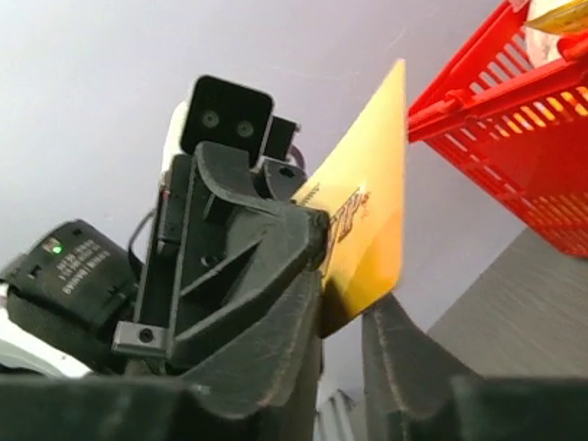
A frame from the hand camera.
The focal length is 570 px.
**Question:** depth of the surface at column 90, row 273
(A) 576 mm
(B) 1119 mm
(C) 297 mm
(D) 153 mm
**Answer:** C

**Question:** depth of the surface at column 262, row 6
(A) 720 mm
(B) 350 mm
**Answer:** A

**Question:** depth of the surface at column 367, row 156
(A) 856 mm
(B) 463 mm
(C) 135 mm
(D) 250 mm
**Answer:** C

**Question:** depth of the surface at column 587, row 226
(A) 492 mm
(B) 825 mm
**Answer:** A

**Question:** depth of the surface at column 171, row 281
(A) 109 mm
(B) 241 mm
(C) 162 mm
**Answer:** B

**Question:** depth of the surface at column 35, row 16
(A) 1395 mm
(B) 702 mm
(C) 353 mm
**Answer:** B

**Question:** Can you tell how far the surface at column 80, row 110 is from the camera?
(A) 725 mm
(B) 1465 mm
**Answer:** A

**Question:** Estimate how far the surface at column 80, row 110 lies from the surface at column 35, row 16 in the physical scene.
(A) 118 mm
(B) 55 mm
**Answer:** A

